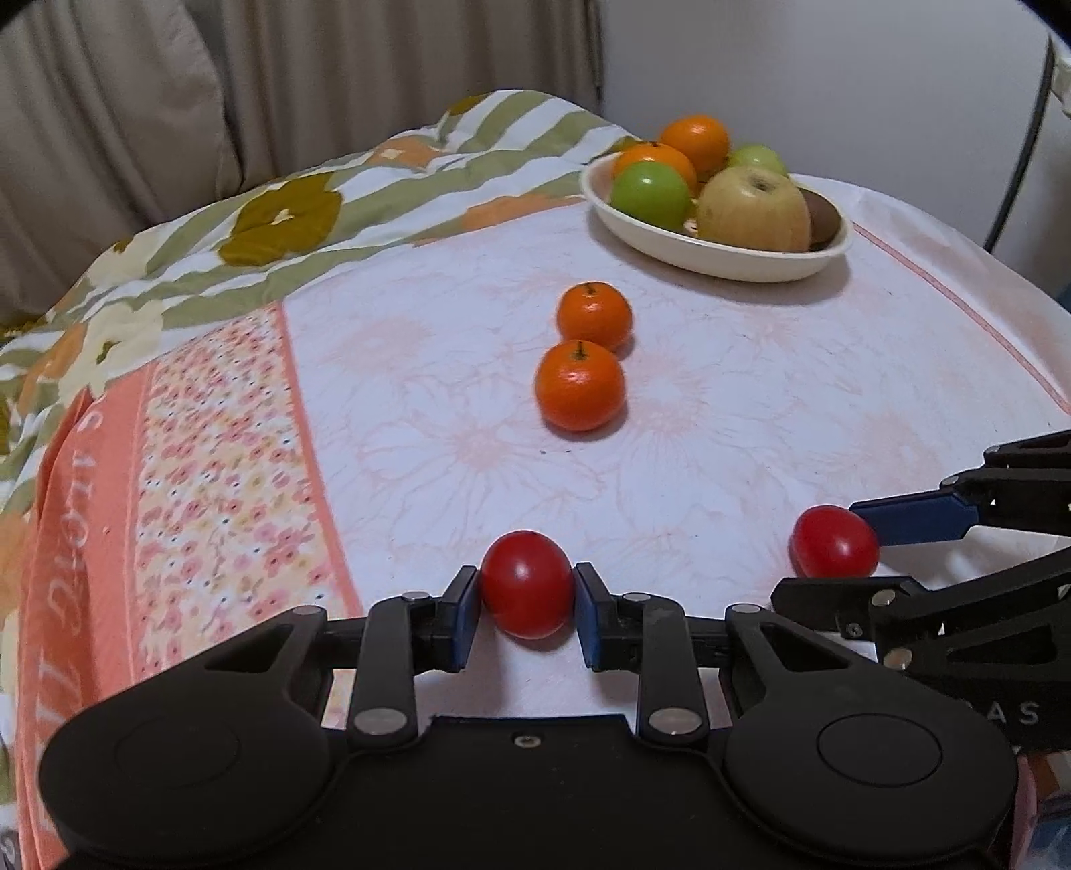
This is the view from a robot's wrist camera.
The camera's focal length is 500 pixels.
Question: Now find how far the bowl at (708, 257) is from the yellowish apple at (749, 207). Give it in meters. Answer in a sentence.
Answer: The real-world distance between the yellowish apple at (749, 207) and the bowl at (708, 257) is approximately 0.041 meters.

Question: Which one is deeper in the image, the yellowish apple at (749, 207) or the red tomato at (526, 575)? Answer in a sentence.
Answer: Depth comparison of the red tomato at (526, 575) and the yellowish apple at (749, 207): the farther is the yellowish apple.

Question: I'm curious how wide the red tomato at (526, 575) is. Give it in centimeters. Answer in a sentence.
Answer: To grasp the red tomato at (526, 575), the gripper must open about 2.6 centimeters.

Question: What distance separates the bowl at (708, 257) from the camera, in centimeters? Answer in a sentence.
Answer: The distance from the camera to the bowl at (708, 257) is 25.2 centimeters.

